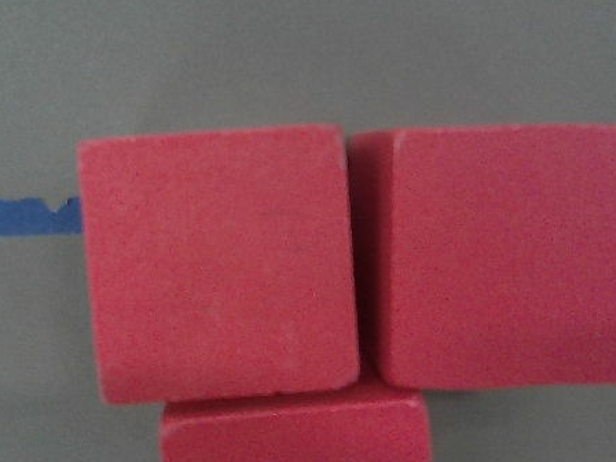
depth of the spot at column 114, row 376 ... 11.9 centimetres
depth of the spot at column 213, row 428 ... 12.1 centimetres
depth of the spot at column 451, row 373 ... 12.4 centimetres
